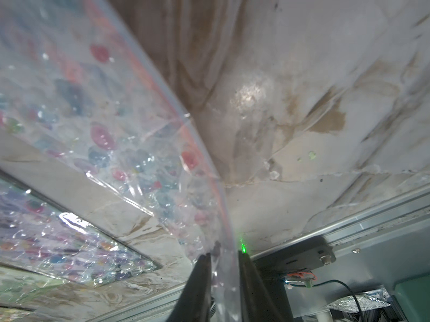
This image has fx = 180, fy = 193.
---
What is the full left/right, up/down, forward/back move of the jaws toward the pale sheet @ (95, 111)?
left 6.0 cm, then up 6.9 cm, then forward 2.0 cm
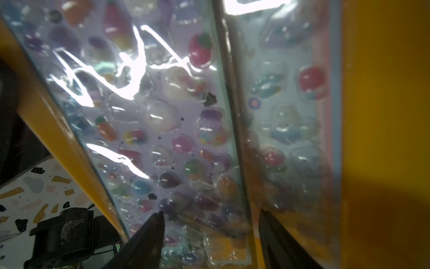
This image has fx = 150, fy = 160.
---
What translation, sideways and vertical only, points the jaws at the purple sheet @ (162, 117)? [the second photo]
left 2.5 cm, then up 6.2 cm
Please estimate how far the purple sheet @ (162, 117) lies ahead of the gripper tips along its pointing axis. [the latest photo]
about 0.6 cm
